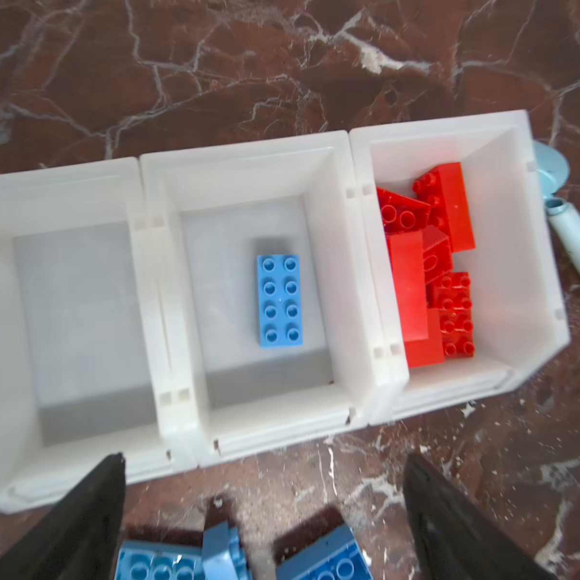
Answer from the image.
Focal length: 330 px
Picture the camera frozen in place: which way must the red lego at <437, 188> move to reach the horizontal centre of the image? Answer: left
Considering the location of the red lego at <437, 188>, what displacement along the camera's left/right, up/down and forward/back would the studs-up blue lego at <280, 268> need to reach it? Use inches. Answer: right 4.8 / up 2.3 / forward 0.4
